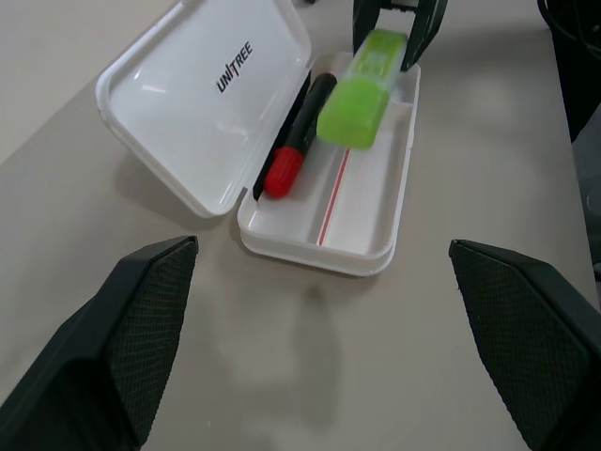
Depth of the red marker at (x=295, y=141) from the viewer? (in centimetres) I'd say 24.3 cm.
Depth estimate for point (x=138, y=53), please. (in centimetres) Around 17.8 cm.
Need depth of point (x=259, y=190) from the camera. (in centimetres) Maybe 23.2 cm.
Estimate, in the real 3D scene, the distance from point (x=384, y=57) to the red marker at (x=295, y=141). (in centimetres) Approximately 7.3 cm.
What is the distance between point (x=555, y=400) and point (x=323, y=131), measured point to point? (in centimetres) I get 15.0 cm.
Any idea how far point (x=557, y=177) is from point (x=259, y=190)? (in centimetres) About 19.2 cm, straight-line.
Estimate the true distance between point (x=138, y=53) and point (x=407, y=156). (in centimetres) About 16.2 cm.
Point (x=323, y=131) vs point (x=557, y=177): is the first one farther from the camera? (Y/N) N
